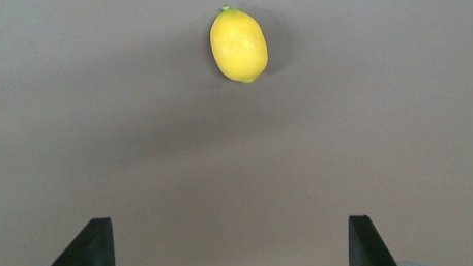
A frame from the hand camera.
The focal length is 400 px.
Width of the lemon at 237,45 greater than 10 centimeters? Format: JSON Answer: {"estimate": false}
